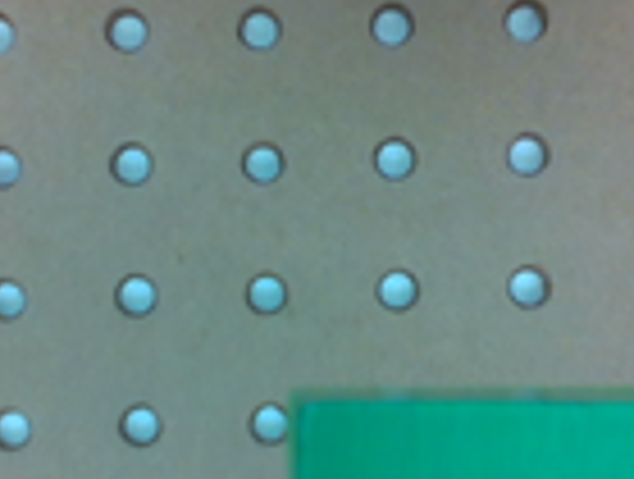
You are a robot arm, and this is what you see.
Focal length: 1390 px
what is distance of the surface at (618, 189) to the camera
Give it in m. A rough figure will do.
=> ~0.26 metres.
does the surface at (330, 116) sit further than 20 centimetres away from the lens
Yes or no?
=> Yes.
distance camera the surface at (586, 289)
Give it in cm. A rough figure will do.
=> ~26 centimetres.
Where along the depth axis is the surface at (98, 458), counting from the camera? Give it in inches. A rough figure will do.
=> ~10 inches.
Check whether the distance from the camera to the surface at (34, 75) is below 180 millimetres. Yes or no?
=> No.
